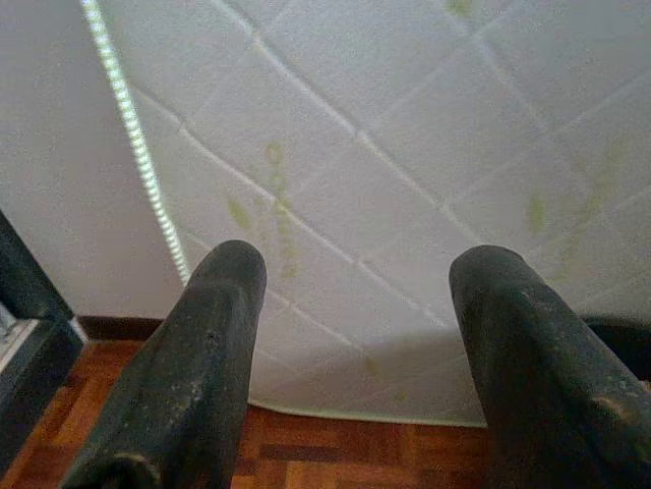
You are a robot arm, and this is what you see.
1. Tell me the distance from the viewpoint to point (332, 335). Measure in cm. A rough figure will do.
55 centimetres
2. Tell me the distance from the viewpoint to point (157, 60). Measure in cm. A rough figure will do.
33 centimetres
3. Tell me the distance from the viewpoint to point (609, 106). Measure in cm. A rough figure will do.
33 centimetres
